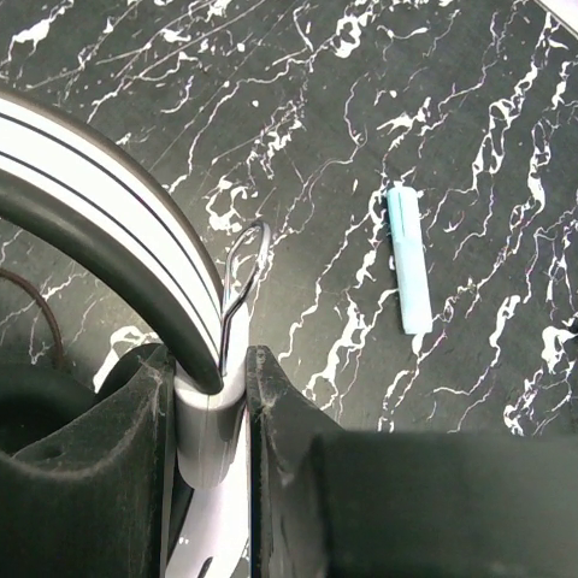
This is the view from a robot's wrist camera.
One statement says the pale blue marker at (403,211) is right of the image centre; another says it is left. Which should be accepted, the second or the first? The first.
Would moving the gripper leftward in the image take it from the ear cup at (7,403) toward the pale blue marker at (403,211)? No.
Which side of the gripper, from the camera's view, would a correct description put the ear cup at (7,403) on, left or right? Left.
